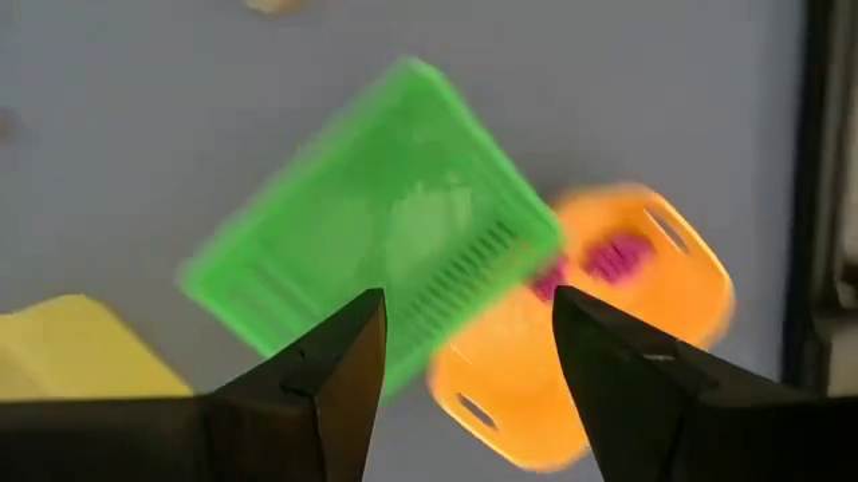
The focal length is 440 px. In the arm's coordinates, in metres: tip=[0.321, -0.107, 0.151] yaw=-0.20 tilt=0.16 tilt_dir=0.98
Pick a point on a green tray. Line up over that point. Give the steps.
Green tray: pixel (400, 209)
Where the gripper would land: (428, 216)
Gap right in the picture ≈ -0.016 m
Gap up in the picture ≈ 0.005 m
Picture right, in the arm's axes = (cos(yaw), sin(yaw)) = (cos(-0.20), sin(-0.20)) = (0.980, -0.199)
Picture up, in the arm's axes = (-sin(yaw), cos(yaw)) = (0.199, 0.980)
Move = gap right × picture right + gap up × picture up = -0.016 × (0.980, -0.199) + 0.005 × (0.199, 0.980) = (-0.015, 0.008) m
Target = tip + move = (0.321, -0.107) + (-0.015, 0.008) = (0.306, -0.099) m
Distance to move = √((-0.015)² + 0.008²) = 0.017 m
Lined up before moving (within 0.02 m)? 0.017 < 0.02, so yes
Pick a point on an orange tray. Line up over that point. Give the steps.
Orange tray: pixel (499, 388)
Where the gripper would land: (428, 216)
Gap right in the picture ≈ 0.048 m
Gap up in the picture ≈ -0.117 m
Picture right, in the arm's axes = (cos(yaw), sin(yaw)) = (cos(-0.20), sin(-0.20)) = (0.980, -0.199)
Picture up, in the arm's axes = (-sin(yaw), cos(yaw)) = (0.199, 0.980)
Move = gap right × picture right + gap up × picture up = 0.048 × (0.980, -0.199) + (-0.117) × (0.199, 0.980) = (0.024, -0.124) m
Target = tip + move = (0.321, -0.107) + (0.024, -0.124) = (0.345, -0.231) m
Distance to move = √(0.024² + (-0.124)²) = 0.126 m
Lined up before moving (within 0.02 m)? 0.126 ≥ 0.02, so no
